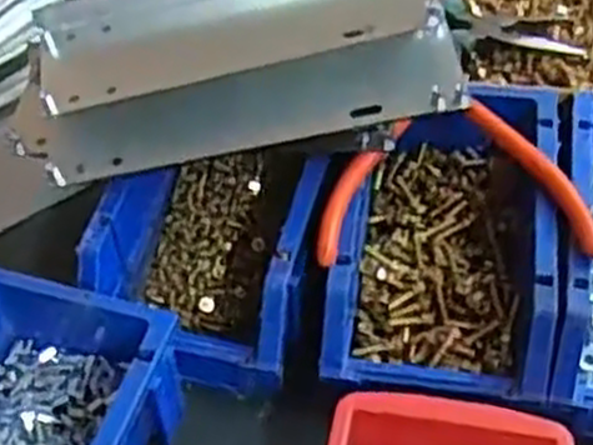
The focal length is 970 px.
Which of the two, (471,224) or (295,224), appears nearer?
(295,224)

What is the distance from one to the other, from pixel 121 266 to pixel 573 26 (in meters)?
0.324

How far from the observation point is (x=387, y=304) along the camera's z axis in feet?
1.526

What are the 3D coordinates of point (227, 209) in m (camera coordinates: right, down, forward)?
(-0.036, -0.007, 0.507)

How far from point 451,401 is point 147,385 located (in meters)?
0.127

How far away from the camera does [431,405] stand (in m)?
0.408

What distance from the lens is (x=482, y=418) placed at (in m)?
0.404

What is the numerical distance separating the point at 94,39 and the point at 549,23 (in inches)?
11.59

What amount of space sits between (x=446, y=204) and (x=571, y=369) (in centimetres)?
12.4

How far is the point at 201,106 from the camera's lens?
0.449m

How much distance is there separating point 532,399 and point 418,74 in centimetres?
15.6

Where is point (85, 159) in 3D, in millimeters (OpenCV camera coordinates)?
(-94, -28, 433)

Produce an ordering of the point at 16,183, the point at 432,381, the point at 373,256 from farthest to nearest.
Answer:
the point at 16,183 > the point at 373,256 > the point at 432,381

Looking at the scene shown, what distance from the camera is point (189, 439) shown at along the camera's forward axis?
0.454 meters

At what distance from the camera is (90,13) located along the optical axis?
46.9cm

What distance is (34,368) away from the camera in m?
0.454

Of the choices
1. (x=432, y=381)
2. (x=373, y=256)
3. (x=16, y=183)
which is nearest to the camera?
(x=432, y=381)

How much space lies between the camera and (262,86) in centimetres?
45.5

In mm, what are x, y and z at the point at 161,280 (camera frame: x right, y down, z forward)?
(-70, 30, 503)

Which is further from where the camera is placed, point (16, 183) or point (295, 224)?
point (16, 183)

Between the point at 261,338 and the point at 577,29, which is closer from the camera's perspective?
the point at 261,338

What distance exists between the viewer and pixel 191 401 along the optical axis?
46.5 centimetres

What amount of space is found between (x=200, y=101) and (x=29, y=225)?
0.165 meters
